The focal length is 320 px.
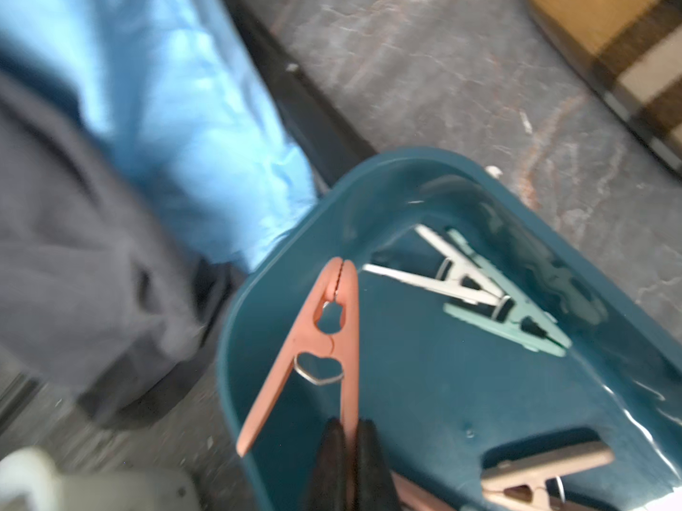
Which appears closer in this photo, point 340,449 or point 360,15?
point 340,449

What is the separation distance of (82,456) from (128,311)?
0.585 feet

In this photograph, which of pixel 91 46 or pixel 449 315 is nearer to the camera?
pixel 91 46

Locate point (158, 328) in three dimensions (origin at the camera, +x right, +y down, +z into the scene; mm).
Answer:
(-131, 49, 239)

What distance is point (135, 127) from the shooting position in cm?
18.3

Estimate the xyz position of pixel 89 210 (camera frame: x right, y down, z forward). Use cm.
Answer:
(-13.1, -2.2, 17.3)

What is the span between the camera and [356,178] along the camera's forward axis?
156 millimetres

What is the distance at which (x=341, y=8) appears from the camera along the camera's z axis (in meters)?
0.27

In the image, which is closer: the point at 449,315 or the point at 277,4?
the point at 449,315

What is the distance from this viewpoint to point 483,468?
0.17 meters

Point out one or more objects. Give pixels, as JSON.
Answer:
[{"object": "gripped clothespin", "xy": [297, 346]}]

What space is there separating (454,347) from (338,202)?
0.10 metres

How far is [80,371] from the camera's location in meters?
0.26

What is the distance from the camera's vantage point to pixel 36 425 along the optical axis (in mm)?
360

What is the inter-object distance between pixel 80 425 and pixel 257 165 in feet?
0.98

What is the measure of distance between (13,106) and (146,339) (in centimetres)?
16.0

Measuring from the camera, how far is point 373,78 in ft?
0.79

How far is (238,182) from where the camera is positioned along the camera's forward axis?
257mm
